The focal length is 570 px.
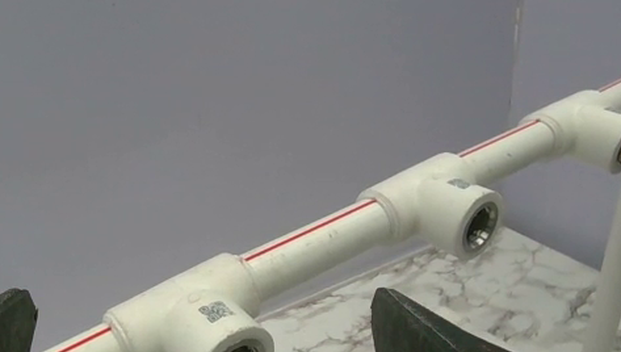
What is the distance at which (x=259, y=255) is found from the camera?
0.890 ft

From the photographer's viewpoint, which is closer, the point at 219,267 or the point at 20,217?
the point at 219,267

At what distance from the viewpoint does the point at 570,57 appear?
2.910 ft

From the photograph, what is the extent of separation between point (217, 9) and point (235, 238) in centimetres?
29.7

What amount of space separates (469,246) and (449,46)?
0.618 m

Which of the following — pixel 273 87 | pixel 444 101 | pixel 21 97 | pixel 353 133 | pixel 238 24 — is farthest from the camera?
pixel 444 101

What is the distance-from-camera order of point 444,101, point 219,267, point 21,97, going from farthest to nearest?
point 444,101
point 21,97
point 219,267

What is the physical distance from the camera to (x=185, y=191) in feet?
2.305

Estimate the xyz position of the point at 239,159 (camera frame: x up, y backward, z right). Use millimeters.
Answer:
(21, -731, -93)

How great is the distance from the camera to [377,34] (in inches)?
31.16

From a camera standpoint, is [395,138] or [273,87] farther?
[395,138]

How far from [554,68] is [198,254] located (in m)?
0.591

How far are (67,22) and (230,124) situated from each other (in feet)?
0.741

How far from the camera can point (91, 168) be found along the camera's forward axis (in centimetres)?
62.3

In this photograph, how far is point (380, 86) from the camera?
2.697 feet

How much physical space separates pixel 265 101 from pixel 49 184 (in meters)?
0.282

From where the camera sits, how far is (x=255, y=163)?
747 mm

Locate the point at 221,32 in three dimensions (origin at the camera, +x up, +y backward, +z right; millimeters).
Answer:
(164, -661, -104)

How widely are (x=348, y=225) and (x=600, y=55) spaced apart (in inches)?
27.26

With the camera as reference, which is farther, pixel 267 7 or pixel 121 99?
pixel 267 7

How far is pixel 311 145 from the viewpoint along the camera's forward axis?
2.591 ft

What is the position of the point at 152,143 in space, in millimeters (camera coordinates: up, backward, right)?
(38, -657, -186)

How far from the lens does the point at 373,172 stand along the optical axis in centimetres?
87.2
